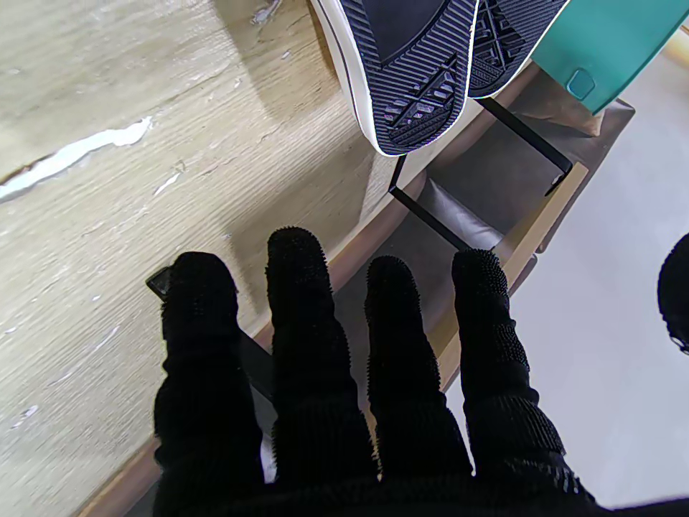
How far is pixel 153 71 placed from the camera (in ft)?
0.48

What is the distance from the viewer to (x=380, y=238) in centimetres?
54.6

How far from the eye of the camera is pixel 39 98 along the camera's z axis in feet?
0.41

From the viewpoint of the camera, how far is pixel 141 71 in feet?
0.47

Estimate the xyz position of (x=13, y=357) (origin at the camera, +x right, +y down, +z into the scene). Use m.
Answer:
(-0.144, 0.043, 0.193)

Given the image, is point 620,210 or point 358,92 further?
point 620,210

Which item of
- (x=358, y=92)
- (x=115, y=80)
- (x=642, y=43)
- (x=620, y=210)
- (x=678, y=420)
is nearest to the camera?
(x=115, y=80)

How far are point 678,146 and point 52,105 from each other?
896 millimetres

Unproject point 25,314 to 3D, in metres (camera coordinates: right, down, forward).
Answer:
(-0.130, 0.023, 0.180)

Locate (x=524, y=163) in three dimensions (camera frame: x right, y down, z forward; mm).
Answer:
(300, -159, 618)

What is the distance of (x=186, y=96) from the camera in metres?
0.16

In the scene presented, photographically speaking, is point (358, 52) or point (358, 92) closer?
point (358, 52)

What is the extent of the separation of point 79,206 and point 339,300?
37.0 centimetres

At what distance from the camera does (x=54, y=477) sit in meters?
0.31

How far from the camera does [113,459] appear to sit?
385 mm

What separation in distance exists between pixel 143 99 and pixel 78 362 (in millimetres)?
158

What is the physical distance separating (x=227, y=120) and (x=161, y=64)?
0.156ft

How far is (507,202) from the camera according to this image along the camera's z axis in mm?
587

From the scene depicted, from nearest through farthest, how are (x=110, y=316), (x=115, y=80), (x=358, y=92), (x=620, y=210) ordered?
1. (x=115, y=80)
2. (x=358, y=92)
3. (x=110, y=316)
4. (x=620, y=210)

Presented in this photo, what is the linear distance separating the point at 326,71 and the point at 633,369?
0.54m

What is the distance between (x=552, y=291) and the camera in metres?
0.53

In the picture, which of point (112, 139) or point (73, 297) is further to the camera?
point (73, 297)

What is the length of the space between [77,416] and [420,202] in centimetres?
45.4
